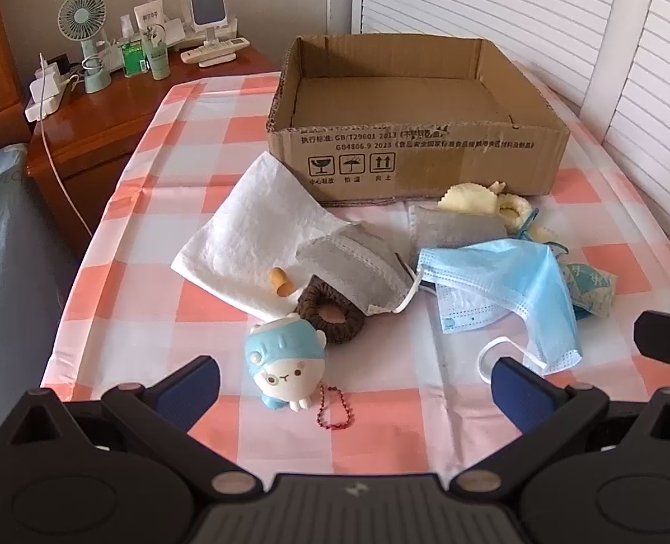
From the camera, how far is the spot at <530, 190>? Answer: about 34.4 cm
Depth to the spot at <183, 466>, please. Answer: about 6.3 cm
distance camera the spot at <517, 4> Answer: about 52.5 cm
